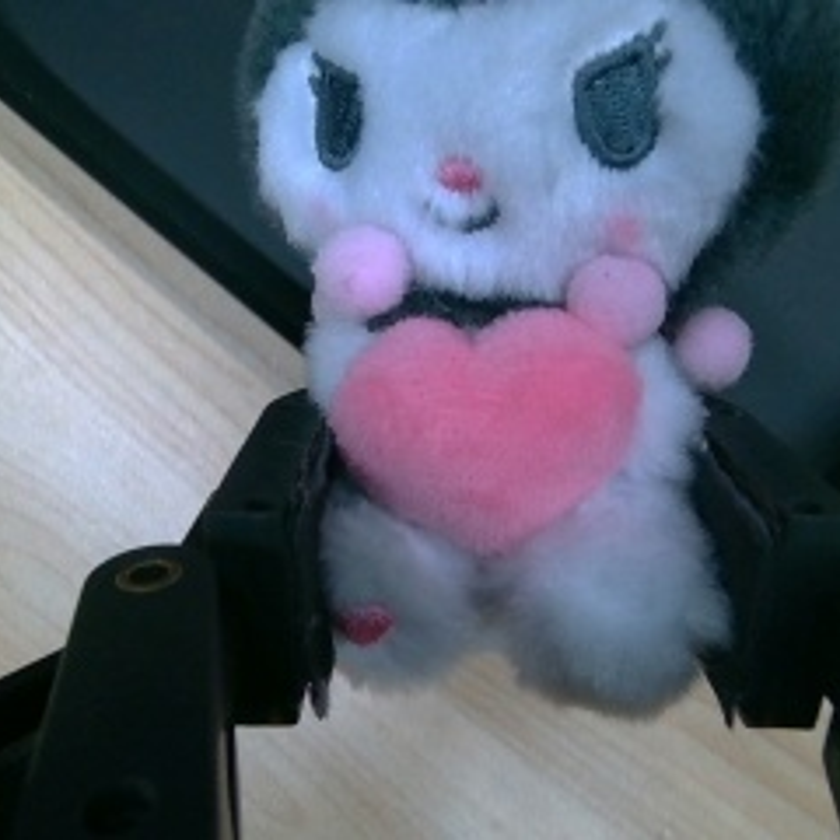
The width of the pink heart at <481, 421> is 0.023 meters.
